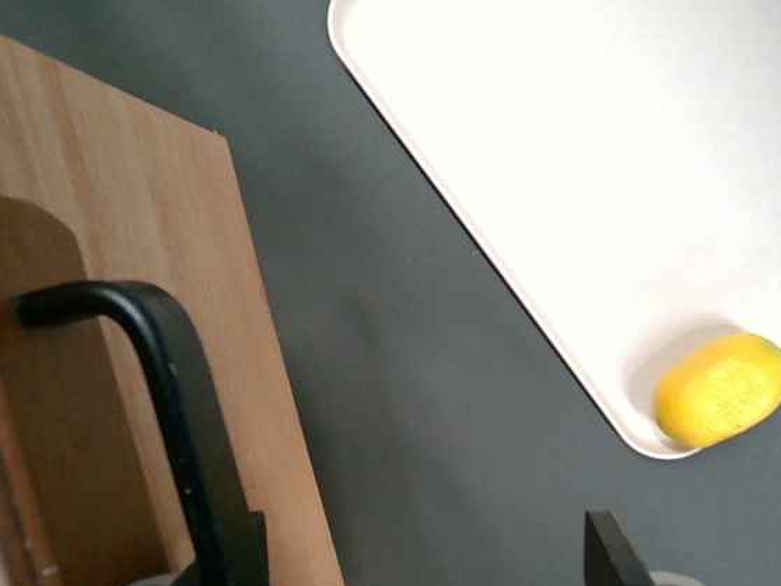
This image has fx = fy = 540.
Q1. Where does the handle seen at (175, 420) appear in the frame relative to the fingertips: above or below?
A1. above

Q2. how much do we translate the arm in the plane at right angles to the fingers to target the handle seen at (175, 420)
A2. 4.5 centimetres to the left / 4.3 centimetres up

